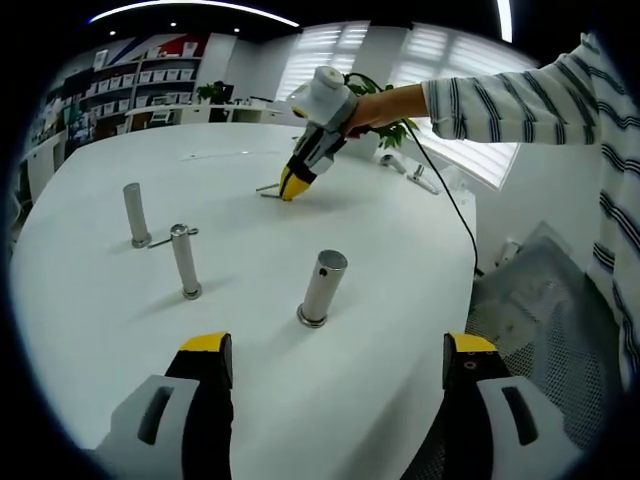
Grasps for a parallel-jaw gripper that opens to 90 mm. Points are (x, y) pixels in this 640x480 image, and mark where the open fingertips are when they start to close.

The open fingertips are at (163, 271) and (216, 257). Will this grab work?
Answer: Yes

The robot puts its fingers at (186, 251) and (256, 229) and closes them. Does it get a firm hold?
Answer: No

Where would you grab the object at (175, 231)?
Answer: [[175, 287], [197, 239]]

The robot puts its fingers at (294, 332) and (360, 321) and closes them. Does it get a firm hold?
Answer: No

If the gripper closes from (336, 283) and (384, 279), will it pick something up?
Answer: No

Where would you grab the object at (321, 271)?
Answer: [[295, 279], [347, 300]]

